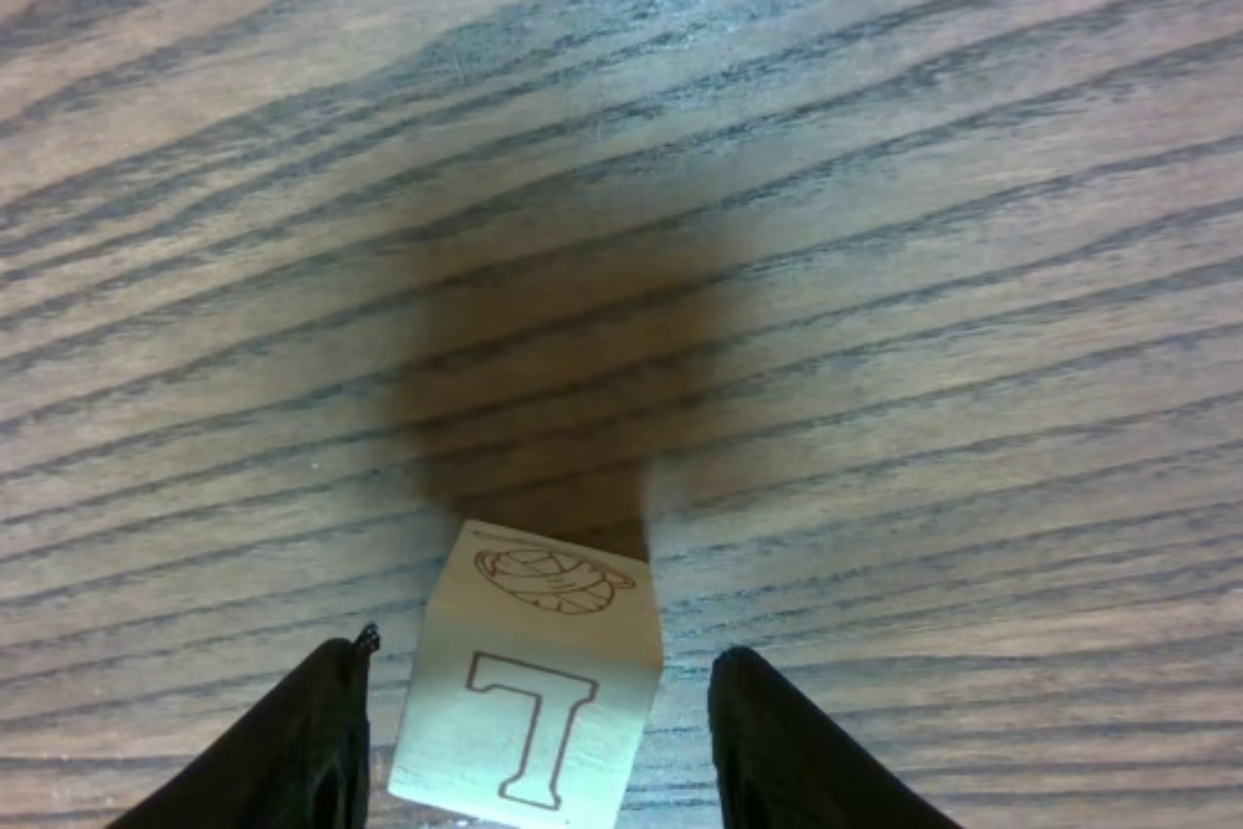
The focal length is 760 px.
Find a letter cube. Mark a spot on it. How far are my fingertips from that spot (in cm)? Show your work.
Where the fingertips would meet: pixel (557, 684), depth ≈ 9.5 cm
Letter cube: pixel (522, 699), depth ≈ 9.3 cm
Ahead = object depth − fingertip depth = 9.3 − 9.5 = -0.2 cm
Right of the fingertips ≈ -0.4 cm
Down from the fingertips ≈ 0.1 cm
Total distance = √(ahead² + right² + down²) = √((-0.2)² + (-0.4)² + 0.1²) = 0.5 cm
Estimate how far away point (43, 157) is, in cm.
11.2
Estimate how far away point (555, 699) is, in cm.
9.2
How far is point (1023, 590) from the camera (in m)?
0.118
